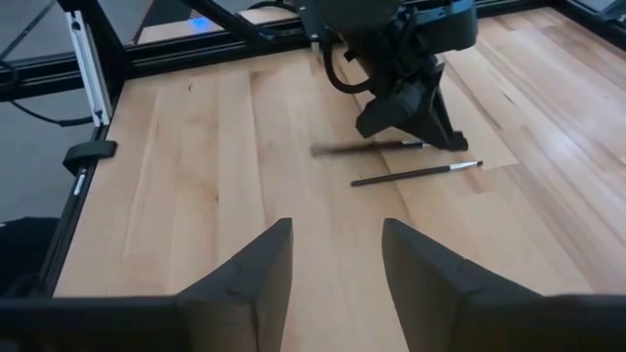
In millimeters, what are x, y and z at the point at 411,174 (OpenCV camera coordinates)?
(105, -3, 331)

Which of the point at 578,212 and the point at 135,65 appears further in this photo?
the point at 135,65

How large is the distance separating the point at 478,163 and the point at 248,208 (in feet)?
0.805

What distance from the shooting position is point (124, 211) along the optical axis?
0.334 metres

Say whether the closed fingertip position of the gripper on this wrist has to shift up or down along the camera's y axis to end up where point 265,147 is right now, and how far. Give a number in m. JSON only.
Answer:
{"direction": "up", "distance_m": 0.054}

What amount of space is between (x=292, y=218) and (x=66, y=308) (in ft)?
0.912

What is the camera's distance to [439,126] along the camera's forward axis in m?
0.319

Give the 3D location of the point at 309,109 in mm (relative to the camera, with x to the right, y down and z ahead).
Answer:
(-1, -89, 415)

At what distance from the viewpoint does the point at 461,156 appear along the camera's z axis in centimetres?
34.3

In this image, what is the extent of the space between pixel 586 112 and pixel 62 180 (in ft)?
2.092

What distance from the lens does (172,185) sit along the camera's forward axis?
35.1 centimetres

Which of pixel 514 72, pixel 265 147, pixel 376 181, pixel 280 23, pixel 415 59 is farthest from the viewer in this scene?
pixel 280 23

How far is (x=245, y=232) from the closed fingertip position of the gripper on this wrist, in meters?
0.212

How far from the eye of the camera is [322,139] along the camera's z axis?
37.7 centimetres

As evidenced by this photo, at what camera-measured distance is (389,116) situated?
10.68 inches

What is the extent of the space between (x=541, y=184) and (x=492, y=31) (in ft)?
1.023

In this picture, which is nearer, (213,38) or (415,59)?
(415,59)

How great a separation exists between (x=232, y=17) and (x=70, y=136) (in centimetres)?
28.3

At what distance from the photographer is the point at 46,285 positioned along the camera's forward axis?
0.938 ft

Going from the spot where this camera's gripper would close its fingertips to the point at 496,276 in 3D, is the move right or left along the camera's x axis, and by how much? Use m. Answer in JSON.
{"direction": "right", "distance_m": 0.029}

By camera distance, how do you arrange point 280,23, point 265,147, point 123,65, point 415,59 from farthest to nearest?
point 280,23, point 123,65, point 265,147, point 415,59

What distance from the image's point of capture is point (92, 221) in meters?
0.329

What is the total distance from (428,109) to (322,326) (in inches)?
8.44

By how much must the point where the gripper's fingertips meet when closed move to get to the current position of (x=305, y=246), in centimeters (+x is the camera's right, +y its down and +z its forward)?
(-1.5, 4.5, 18.1)

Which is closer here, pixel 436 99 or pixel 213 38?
pixel 436 99

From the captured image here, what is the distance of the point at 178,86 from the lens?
0.474 metres

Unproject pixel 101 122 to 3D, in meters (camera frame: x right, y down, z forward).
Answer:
(-0.288, -0.075, 0.433)
